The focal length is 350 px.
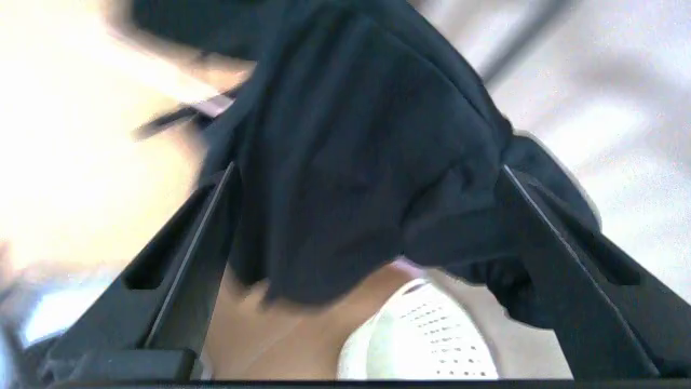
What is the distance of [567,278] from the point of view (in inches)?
4.11

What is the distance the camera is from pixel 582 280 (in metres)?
0.102
